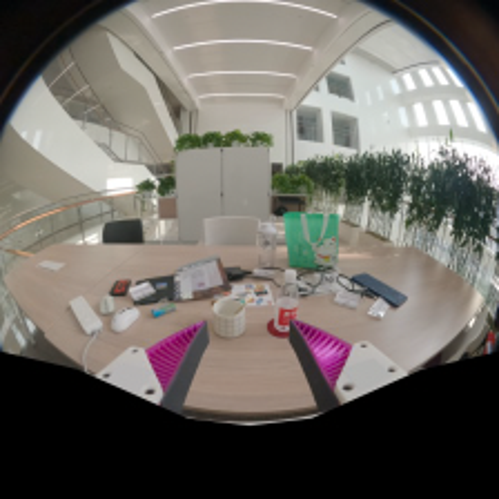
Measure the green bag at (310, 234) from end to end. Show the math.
True span ≈ 23.6 cm
Edges: (310, 214), (310, 266)
Apparent span = 266 − 214 = 52 px
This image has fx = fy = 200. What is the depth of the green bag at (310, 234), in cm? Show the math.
Depth = focal length × true span / apparent span = 200 × 23.6 / 52 = 90.8 cm
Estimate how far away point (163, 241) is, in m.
3.696
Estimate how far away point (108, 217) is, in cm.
433.2
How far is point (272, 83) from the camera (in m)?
4.827
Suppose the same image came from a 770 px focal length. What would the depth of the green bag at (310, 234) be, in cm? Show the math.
Depth = focal length × true span / apparent span = 770 × 23.6 / 52 = 349.5 cm
